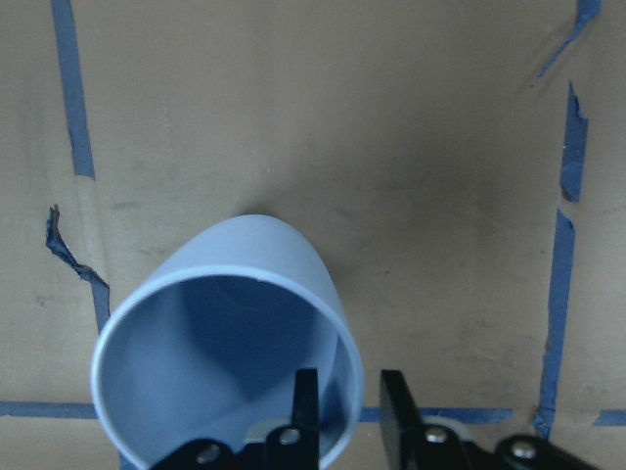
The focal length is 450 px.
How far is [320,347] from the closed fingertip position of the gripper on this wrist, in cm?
2.7

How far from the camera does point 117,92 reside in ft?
0.702

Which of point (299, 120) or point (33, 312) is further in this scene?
point (33, 312)

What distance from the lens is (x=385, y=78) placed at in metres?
0.206

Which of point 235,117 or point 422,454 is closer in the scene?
point 422,454

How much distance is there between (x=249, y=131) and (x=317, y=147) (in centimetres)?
3.3

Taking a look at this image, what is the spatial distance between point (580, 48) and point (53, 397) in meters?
0.325

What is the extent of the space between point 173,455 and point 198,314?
94 mm

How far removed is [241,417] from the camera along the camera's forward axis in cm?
16.0

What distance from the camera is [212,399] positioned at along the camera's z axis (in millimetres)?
165

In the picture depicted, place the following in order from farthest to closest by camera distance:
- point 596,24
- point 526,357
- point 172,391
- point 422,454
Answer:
point 526,357, point 596,24, point 172,391, point 422,454

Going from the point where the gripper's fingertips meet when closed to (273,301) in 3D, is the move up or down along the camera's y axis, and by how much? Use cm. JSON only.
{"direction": "up", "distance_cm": 2.6}

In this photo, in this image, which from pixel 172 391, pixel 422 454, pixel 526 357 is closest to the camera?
pixel 422 454

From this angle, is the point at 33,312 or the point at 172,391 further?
the point at 33,312

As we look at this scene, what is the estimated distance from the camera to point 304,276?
0.431 feet

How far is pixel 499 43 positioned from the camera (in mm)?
200

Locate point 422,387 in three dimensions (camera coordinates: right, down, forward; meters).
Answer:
(0.055, 0.083, 0.243)

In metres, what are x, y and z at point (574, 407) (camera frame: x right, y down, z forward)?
(0.137, 0.094, 0.241)

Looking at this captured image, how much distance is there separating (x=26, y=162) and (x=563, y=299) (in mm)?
278

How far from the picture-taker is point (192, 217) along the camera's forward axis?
22.7 cm

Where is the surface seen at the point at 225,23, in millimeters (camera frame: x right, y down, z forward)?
(-42, -94, 204)

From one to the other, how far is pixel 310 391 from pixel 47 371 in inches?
7.49

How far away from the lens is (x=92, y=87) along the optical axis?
214mm

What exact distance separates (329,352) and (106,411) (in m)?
0.079

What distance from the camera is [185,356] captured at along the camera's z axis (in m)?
0.174

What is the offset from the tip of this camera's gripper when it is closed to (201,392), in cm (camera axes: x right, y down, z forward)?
(-5.4, -0.2, 0.5)

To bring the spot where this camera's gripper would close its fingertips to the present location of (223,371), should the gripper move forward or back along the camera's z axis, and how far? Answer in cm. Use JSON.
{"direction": "forward", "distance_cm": 1.9}
